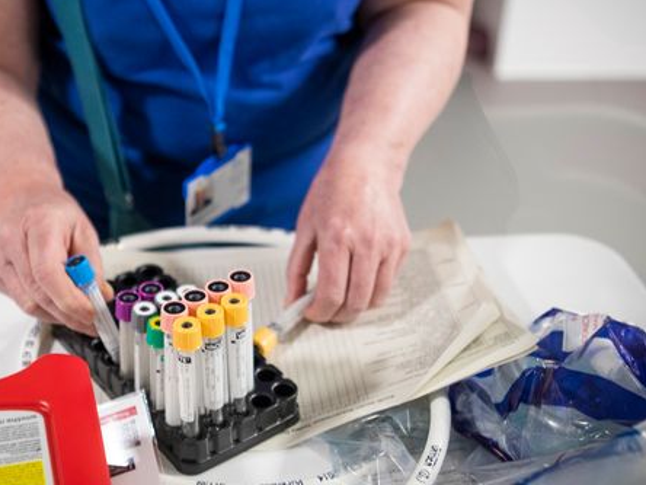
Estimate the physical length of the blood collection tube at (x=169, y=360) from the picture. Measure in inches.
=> It's 3.5 inches long.
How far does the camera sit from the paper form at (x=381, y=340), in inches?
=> It's about 40.4 inches away.
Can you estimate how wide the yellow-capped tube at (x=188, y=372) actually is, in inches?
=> Around 0.5 inches, I'd say.
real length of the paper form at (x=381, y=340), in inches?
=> close to 13.8 inches
